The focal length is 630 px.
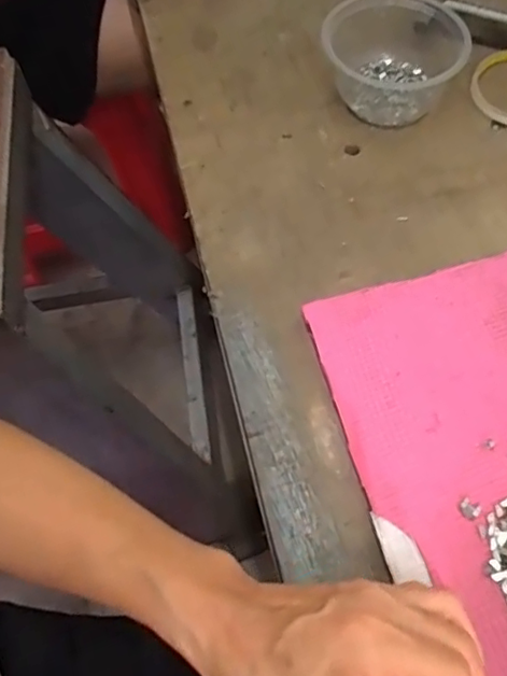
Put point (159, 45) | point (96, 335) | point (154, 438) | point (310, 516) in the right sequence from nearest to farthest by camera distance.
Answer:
point (310, 516) < point (159, 45) < point (154, 438) < point (96, 335)

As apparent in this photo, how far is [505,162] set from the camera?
0.48 metres

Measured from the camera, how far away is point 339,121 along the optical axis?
0.52 m

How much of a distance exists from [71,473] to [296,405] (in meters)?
0.14

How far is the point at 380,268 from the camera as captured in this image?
1.484ft

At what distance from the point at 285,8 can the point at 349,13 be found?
0.388ft

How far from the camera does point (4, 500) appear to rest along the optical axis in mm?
347

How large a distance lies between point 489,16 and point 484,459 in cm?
39.1

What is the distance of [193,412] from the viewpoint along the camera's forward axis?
3.262ft

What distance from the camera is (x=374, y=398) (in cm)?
39.7

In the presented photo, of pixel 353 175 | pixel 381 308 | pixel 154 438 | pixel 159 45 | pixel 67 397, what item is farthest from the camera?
pixel 154 438

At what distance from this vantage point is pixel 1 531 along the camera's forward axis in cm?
34.7

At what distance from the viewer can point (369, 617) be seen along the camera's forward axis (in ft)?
0.94

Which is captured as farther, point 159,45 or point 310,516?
point 159,45

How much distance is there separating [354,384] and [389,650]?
0.16 metres

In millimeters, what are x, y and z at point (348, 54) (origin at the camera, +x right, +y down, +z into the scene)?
(81, -243, 516)

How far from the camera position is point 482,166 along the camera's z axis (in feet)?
1.58

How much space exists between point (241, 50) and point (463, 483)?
0.41 m

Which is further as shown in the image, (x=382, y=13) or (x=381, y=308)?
(x=382, y=13)

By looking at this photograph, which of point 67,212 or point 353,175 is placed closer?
point 353,175

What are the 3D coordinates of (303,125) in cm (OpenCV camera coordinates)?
(4.1, -17.7, 51.0)

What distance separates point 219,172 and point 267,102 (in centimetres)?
8.3

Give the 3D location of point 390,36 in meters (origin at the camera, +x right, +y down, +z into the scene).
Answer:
(0.118, -0.262, 0.518)
